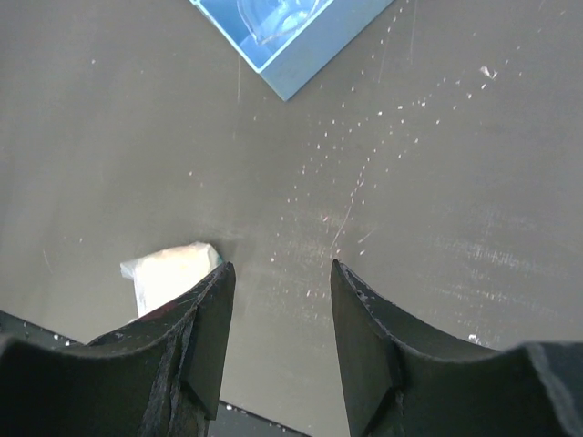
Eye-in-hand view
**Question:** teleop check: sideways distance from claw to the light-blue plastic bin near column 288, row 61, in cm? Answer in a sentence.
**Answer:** The sideways correction needed to align the end effector with the light-blue plastic bin near column 288, row 61 is 0.2 cm right.

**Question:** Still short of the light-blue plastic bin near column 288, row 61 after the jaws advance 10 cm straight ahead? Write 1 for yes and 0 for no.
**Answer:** 1

